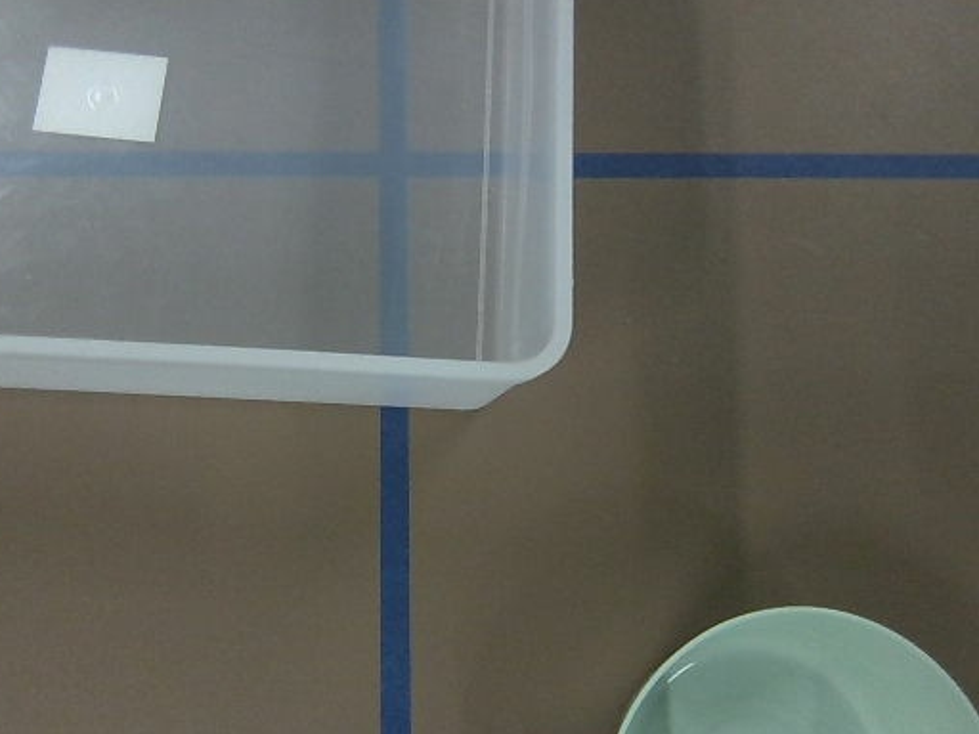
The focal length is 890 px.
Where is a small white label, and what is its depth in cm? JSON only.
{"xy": [98, 94], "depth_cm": 33.0}
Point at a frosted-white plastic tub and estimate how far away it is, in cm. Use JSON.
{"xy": [339, 224], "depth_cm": 32.5}
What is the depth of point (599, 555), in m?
0.307
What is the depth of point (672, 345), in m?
0.322
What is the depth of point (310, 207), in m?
0.325
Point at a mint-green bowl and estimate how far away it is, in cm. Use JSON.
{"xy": [798, 725], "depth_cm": 29.8}
